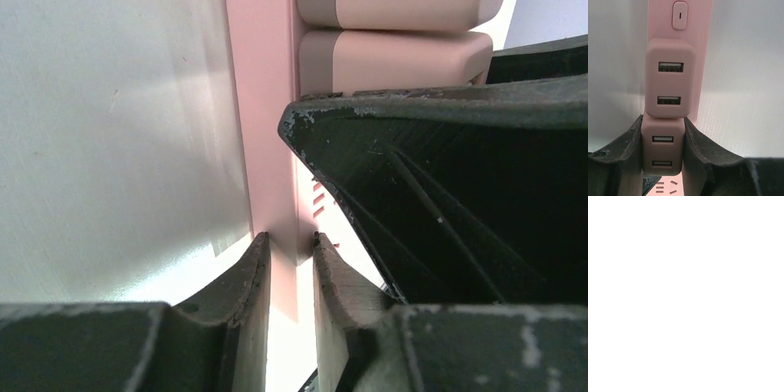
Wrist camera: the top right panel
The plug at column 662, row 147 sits 0.046 metres from the gripper's fingertips.
